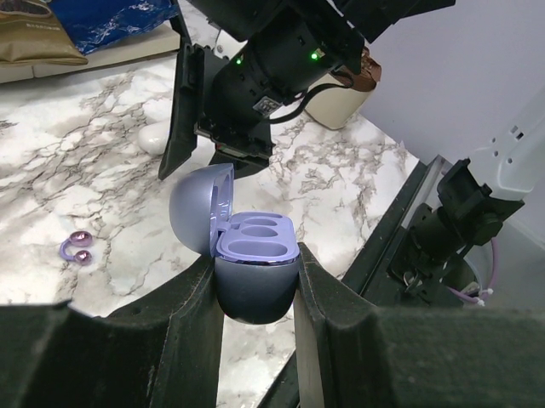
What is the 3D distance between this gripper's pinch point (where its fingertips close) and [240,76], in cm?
16.6

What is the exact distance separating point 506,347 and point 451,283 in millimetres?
516

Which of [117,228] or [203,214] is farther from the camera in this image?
[117,228]

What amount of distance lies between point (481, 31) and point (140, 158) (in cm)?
60.8

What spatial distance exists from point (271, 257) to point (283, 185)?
1.218 ft

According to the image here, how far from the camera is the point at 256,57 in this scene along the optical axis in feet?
0.81

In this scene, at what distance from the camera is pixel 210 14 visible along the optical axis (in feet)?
0.68

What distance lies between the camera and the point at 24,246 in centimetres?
28.2

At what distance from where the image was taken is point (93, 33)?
0.42 metres

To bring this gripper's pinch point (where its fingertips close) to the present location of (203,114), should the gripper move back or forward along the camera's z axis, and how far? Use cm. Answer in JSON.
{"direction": "forward", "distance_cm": 12.0}

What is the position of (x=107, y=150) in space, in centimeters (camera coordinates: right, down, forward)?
(-19.3, -6.7, 38.2)

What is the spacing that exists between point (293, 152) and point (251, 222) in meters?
0.40

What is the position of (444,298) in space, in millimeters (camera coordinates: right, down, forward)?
(233, 124, 453)

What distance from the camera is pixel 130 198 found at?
0.35 metres

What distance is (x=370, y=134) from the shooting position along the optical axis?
0.67 meters

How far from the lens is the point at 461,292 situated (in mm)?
476

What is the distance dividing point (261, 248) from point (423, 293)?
15.71 inches

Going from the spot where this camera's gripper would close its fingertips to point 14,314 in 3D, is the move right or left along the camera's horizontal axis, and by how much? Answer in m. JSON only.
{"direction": "left", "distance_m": 0.021}

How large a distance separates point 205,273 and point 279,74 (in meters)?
0.19

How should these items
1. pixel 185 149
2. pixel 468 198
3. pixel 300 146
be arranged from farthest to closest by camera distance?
pixel 300 146 → pixel 468 198 → pixel 185 149

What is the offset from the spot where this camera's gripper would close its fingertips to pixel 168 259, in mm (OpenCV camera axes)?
(-99, 32, 180)

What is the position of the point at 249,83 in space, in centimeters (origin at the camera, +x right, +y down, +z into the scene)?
(-2.0, -9.7, 25.9)

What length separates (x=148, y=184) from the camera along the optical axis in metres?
0.38

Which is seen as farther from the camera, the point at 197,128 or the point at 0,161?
the point at 0,161

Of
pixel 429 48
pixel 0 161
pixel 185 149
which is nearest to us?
pixel 185 149

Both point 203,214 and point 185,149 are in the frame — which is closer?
point 203,214

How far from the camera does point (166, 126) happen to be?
0.41 meters
